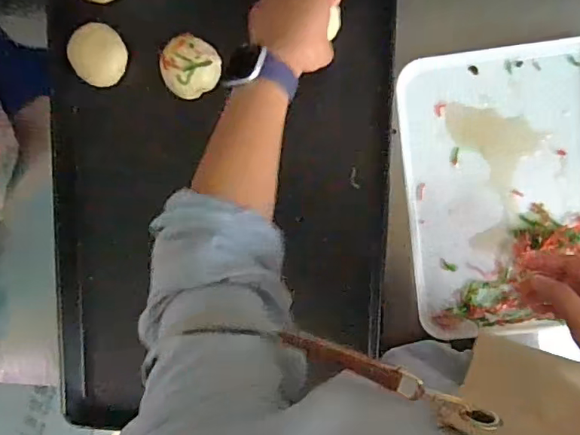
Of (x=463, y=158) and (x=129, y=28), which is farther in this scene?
(x=129, y=28)

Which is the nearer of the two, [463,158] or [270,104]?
[270,104]

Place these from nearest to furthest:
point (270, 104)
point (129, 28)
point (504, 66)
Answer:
point (270, 104) < point (504, 66) < point (129, 28)

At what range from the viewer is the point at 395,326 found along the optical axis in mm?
585

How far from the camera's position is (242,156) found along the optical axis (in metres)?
0.443

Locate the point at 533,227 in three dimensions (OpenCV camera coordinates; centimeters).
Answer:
(28.3, 1.2, 56.4)

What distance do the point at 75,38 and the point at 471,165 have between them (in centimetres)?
47.3

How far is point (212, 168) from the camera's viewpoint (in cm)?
43.5

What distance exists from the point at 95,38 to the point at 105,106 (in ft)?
0.249

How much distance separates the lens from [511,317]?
1.887 ft

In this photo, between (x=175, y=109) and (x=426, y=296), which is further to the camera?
(x=175, y=109)

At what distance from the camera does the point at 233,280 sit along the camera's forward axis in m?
0.349

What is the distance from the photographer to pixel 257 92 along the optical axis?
1.483 ft

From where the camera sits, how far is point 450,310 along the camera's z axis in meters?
0.585

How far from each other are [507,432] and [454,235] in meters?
0.363

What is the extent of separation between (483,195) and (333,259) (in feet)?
0.633

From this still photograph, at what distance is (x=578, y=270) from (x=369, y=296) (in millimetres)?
237

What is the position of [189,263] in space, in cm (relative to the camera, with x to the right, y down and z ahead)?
(-6.7, 3.2, 35.6)

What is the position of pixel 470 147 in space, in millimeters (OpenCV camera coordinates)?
(210, -80, 578)

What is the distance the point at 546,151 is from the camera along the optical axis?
1.825 feet

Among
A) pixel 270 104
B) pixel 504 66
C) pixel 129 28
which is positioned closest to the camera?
pixel 270 104

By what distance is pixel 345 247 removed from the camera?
24.17 inches

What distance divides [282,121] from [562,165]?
0.328 metres
